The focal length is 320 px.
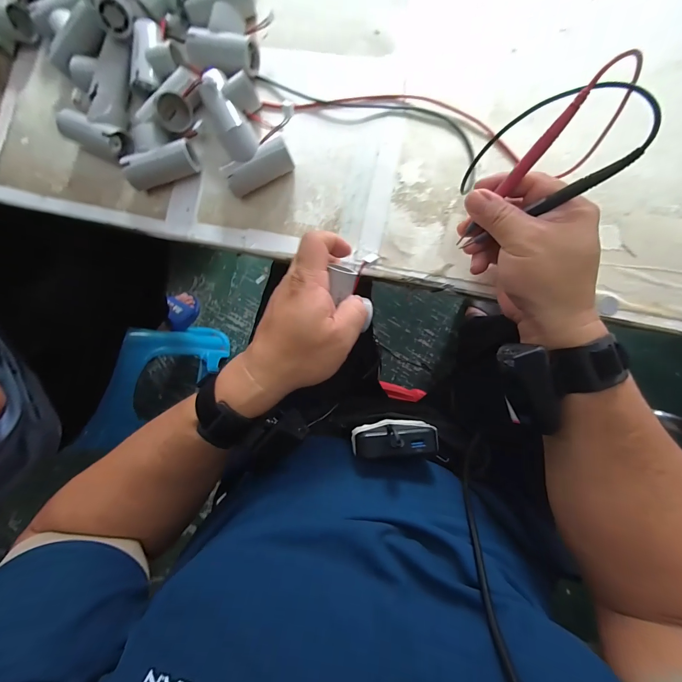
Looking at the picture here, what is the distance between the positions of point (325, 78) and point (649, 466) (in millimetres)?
466

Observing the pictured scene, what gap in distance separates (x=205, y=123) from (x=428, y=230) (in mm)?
277

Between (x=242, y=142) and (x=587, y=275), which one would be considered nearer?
(x=587, y=275)

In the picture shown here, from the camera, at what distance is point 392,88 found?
0.34m

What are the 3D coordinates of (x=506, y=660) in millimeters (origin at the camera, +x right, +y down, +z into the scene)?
(92, 177, 183)

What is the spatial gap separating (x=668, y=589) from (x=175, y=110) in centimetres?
58.2

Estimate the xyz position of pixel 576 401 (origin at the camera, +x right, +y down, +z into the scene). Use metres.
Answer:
(0.178, 0.046, 0.242)

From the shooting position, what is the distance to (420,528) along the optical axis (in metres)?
0.25

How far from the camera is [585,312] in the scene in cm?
23.4

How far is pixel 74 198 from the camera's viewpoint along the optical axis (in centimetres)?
37.4

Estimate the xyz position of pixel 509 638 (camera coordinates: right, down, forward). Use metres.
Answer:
(0.100, 0.177, 0.195)

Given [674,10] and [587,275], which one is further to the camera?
[674,10]

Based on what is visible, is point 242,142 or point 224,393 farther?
point 242,142

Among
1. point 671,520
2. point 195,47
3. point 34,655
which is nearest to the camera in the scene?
point 34,655

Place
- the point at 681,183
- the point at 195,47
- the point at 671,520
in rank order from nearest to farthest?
the point at 671,520 → the point at 681,183 → the point at 195,47

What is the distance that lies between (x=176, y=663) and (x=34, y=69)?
62.6 cm

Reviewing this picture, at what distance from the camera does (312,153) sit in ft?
1.14

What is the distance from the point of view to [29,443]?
539 millimetres

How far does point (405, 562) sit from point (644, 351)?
116.1 centimetres

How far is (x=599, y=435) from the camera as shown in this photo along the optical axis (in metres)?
0.23

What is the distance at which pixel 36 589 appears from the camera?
0.21 m

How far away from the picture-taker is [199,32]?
0.34 m

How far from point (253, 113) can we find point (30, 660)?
455 millimetres
